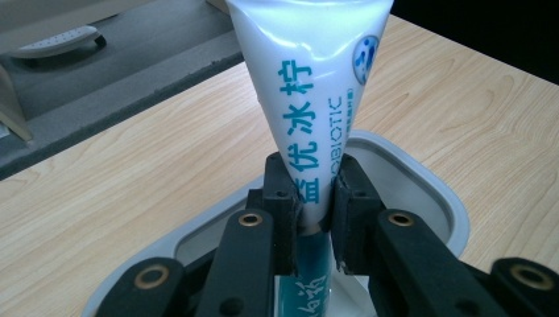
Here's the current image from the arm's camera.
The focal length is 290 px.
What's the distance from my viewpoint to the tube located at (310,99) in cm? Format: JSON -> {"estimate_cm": 7.5}
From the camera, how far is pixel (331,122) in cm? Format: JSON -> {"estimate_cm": 7.8}
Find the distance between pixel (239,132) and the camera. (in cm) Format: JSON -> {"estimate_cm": 30.3}
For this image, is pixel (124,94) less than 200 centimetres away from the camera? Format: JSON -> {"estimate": true}
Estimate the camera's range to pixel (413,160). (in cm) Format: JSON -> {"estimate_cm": 13.7}
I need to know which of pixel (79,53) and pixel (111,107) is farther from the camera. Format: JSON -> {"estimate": "pixel (79,53)"}
